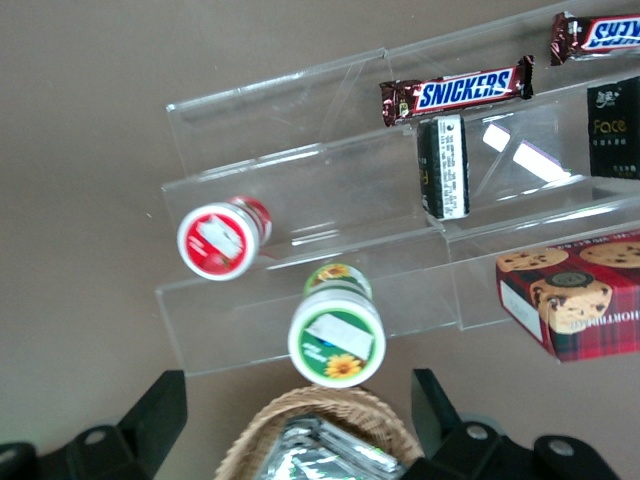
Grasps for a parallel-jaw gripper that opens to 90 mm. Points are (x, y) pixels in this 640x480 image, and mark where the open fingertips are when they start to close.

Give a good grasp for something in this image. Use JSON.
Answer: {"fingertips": [[433, 129], [463, 63]]}

